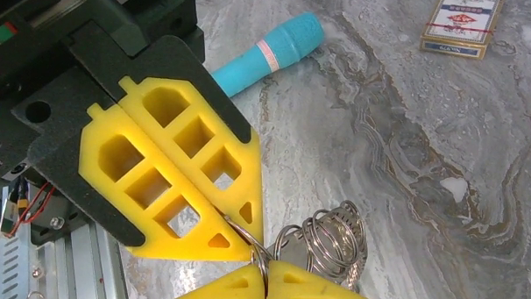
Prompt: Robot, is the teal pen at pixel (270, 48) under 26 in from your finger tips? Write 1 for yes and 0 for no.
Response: 1

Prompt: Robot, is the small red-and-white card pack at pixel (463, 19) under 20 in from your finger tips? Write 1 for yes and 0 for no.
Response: 1

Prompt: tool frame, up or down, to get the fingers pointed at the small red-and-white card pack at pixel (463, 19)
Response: up

